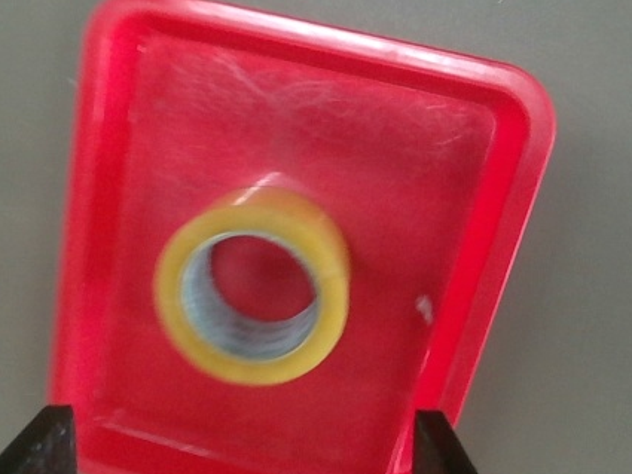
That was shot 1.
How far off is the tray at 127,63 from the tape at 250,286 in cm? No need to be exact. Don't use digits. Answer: sixteen centimetres
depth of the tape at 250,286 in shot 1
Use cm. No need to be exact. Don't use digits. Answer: thirty-eight centimetres
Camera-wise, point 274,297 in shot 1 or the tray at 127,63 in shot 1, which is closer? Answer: the tray at 127,63 in shot 1
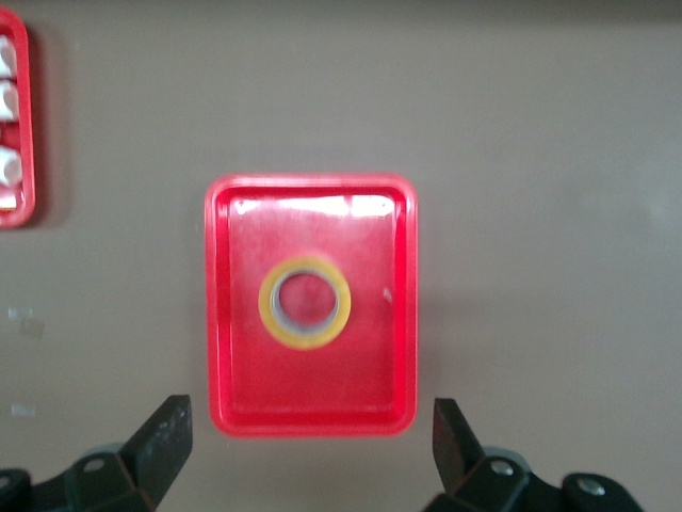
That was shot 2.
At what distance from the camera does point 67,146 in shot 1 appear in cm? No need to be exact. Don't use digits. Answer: thirty-seven centimetres
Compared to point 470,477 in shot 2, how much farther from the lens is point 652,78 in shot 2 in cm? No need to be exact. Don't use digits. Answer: forty-four centimetres
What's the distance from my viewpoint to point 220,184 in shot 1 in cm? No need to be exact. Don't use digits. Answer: thirty-six centimetres
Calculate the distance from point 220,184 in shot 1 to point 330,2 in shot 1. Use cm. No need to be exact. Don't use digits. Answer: thirteen centimetres
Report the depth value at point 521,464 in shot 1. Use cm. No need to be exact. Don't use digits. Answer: forty centimetres
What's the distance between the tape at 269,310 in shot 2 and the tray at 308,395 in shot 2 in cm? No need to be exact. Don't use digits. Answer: fourteen centimetres
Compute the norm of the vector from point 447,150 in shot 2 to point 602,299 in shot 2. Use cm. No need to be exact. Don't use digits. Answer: twenty-nine centimetres
